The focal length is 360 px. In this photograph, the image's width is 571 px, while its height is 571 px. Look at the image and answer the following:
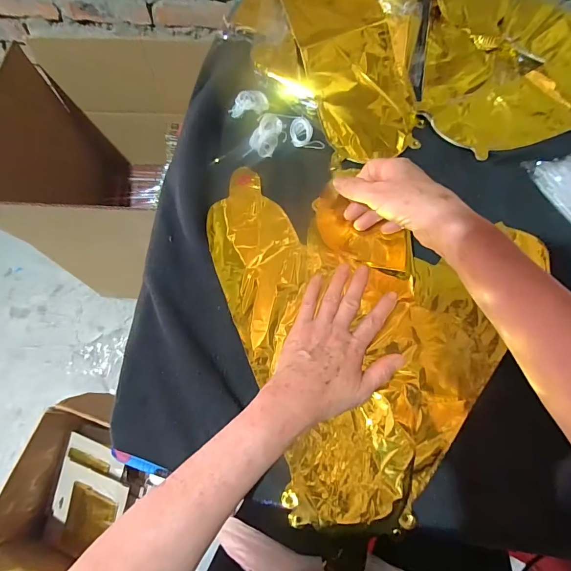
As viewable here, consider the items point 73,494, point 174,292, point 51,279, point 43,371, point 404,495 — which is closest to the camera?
point 404,495

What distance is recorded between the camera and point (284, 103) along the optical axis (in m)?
0.52

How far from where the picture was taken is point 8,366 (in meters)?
1.07

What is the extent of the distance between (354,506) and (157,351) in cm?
25.3

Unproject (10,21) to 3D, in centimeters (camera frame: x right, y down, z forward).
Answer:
(-68.4, -65.6, 90.4)

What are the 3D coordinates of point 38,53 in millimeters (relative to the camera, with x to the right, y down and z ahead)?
(-554, -520, 816)

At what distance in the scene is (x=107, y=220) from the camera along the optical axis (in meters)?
1.31

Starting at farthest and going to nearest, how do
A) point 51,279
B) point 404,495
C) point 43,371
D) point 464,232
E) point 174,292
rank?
point 51,279, point 43,371, point 174,292, point 404,495, point 464,232

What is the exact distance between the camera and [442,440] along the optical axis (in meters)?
0.36

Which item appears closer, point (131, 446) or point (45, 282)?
point (131, 446)

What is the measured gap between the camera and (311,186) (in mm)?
477

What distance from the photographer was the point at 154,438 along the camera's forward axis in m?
0.36

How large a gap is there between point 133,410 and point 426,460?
0.975ft

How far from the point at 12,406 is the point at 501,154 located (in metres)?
1.31

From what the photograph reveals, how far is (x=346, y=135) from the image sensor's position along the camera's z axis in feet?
1.65

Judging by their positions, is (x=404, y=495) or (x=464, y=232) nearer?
(x=464, y=232)

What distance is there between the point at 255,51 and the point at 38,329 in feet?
3.41

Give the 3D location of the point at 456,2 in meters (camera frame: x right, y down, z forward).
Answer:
(0.256, -0.425, 0.546)

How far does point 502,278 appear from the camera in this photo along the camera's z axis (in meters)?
0.28

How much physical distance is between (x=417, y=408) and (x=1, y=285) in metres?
1.32

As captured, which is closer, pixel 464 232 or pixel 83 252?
pixel 464 232

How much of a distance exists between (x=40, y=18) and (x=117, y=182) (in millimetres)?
412

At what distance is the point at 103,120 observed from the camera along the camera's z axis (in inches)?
39.72
